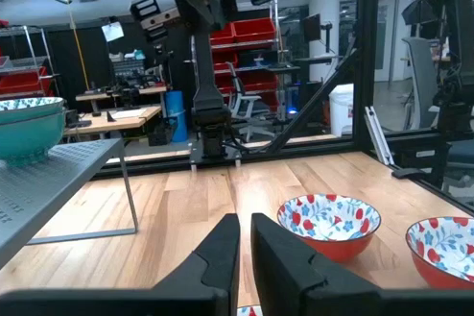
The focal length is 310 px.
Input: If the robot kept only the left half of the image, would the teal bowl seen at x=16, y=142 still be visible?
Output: yes
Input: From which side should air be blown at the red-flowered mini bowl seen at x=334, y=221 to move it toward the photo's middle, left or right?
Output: right
